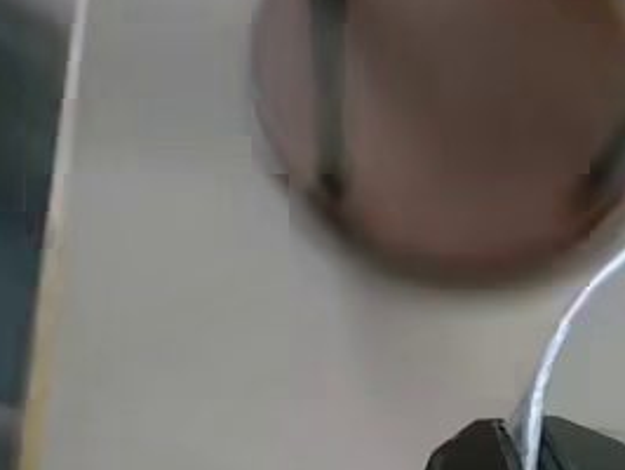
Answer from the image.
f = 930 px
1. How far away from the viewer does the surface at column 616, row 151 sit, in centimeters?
24 centimeters
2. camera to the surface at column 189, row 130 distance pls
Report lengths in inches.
10 inches
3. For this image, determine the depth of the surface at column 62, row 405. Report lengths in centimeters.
22 centimeters
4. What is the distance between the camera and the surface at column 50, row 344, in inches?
9 inches
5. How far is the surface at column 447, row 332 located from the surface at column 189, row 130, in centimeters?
8 centimeters
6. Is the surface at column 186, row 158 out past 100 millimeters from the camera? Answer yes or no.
Yes
